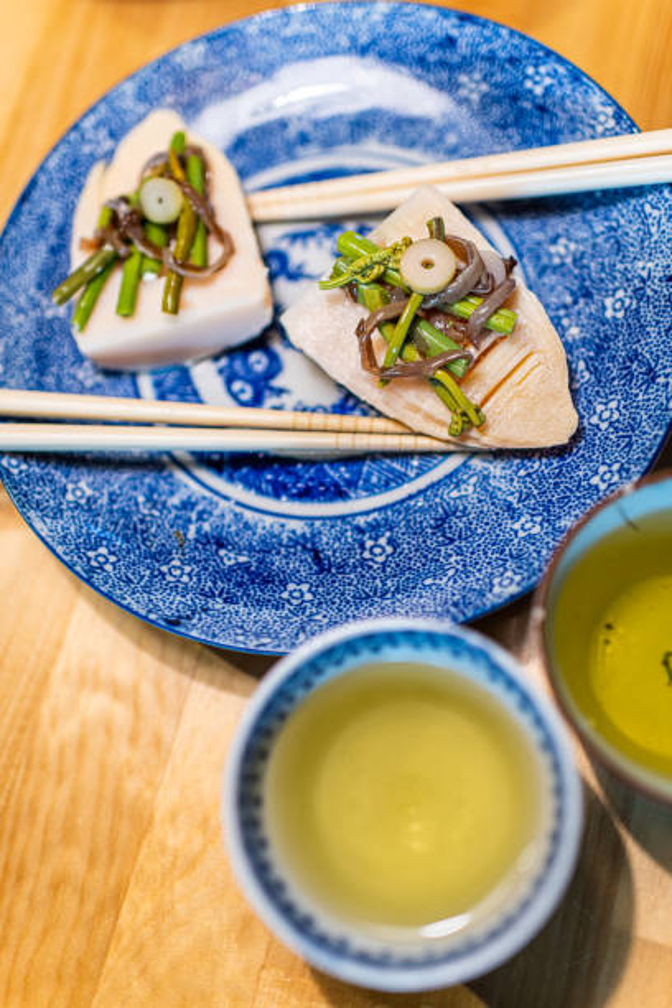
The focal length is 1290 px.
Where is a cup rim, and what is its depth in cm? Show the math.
Position in the image: (524, 914)
Opposite edges: (290, 654), (501, 961)
Span in the image = √((501 − 290)² + (961 − 654)²) = 373 px
True span ≈ 7.8 cm
Distance = focal length × true span ÷ span in the image = 1290 × 7.8 ÷ 373 = 27.0 cm
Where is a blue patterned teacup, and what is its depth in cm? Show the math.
Position in the image: (387, 942)
Opposite edges: (374, 620), (427, 989)
Span in the image = √((427 − 374)² + (989 − 620)²) = 373 px
True span ≈ 8.1 cm
Distance = focal length × true span ÷ span in the image = 1290 × 8.1 ÷ 373 = 28.0 cm
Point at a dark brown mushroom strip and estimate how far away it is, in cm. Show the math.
Position in the image: (402, 364)
Opposite edges: (359, 353), (470, 361)
Span in the image = √((470 − 359)² + (361 − 353)²) = 111 px
True span ≈ 3.0 cm
Distance = focal length × true span ÷ span in the image = 1290 × 3.0 ÷ 111 = 34.9 cm
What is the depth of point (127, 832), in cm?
34.9
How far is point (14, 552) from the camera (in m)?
0.381
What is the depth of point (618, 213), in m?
0.358
